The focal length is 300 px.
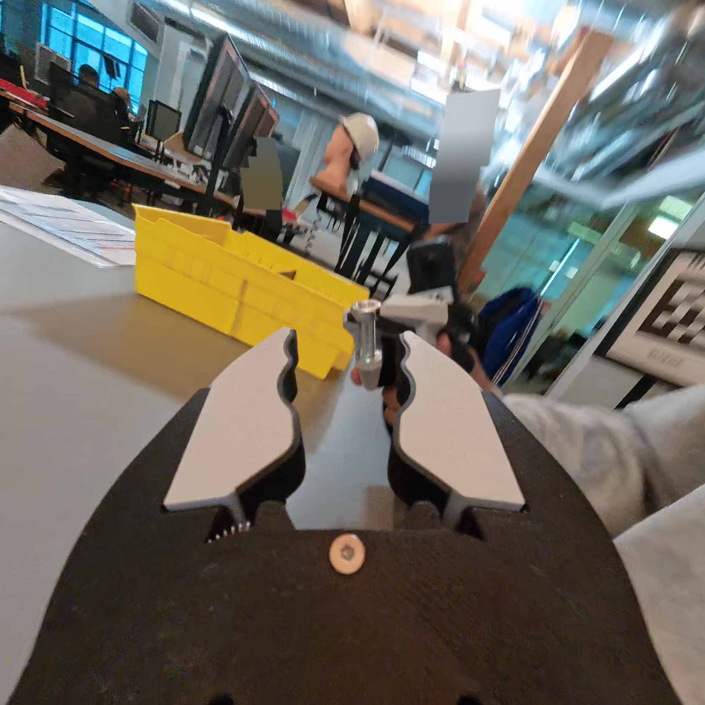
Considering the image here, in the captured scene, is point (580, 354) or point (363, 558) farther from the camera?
point (580, 354)

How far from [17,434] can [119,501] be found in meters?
0.18

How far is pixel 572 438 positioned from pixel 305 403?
277mm

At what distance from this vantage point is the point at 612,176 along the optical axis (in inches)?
130.86

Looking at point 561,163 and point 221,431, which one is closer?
point 221,431

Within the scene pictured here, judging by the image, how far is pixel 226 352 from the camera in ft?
1.13

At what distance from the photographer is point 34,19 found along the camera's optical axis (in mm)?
4726

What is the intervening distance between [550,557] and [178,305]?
1.364 feet

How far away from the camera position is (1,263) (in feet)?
1.01

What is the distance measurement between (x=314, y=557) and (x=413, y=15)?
4511 mm

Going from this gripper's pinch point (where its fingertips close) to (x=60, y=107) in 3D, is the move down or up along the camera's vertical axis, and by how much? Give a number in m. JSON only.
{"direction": "up", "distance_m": 1.986}

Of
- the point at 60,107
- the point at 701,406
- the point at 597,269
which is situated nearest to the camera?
the point at 701,406

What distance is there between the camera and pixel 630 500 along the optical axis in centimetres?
28.0

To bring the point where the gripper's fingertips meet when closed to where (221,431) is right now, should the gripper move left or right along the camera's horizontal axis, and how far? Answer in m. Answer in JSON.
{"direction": "left", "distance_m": 0.033}

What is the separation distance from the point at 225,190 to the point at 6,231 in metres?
4.33

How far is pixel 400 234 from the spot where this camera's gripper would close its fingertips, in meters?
1.64

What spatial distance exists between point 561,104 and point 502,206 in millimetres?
744

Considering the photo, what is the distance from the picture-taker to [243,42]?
4.33 meters

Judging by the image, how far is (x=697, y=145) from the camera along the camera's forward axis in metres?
2.42

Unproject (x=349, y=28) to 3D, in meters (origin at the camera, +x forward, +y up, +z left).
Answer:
(3.874, 4.244, 0.041)

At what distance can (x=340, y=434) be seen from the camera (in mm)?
298

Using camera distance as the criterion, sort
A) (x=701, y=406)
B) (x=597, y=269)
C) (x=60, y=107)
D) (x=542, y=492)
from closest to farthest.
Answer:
(x=542, y=492), (x=701, y=406), (x=60, y=107), (x=597, y=269)

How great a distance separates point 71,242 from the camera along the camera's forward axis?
42.2 centimetres

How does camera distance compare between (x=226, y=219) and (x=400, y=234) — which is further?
(x=226, y=219)

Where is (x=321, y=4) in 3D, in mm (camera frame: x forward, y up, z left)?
(3801, 4466, 403)

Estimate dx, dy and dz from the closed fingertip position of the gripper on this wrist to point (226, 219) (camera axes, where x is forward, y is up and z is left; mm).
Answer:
(3011, 1407, 1348)

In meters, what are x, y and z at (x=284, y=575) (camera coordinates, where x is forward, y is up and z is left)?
(0.047, -0.036, 0.011)
